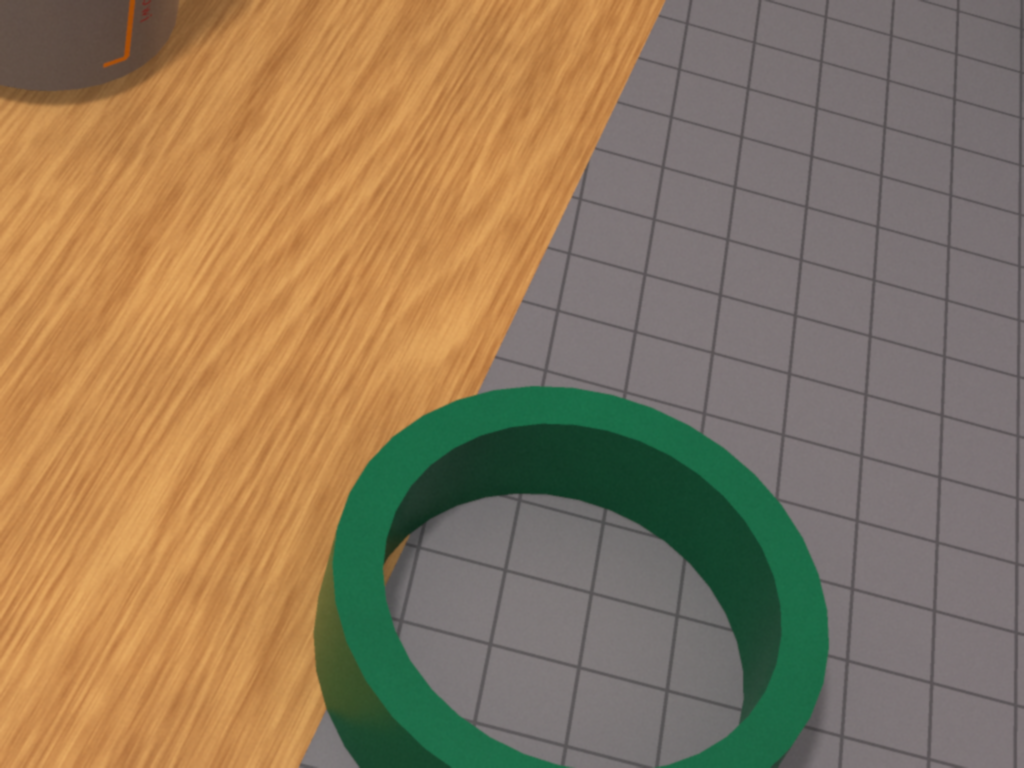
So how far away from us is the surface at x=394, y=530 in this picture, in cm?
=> 40.8 cm
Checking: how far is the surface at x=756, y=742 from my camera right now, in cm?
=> 38.2 cm
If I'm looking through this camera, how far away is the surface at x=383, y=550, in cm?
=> 39.0 cm
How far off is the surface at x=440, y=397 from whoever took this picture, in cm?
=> 44.7 cm
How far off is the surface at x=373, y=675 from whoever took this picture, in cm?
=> 37.3 cm
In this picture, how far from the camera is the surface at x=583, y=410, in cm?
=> 42.1 cm
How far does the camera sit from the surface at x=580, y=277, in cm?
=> 47.7 cm
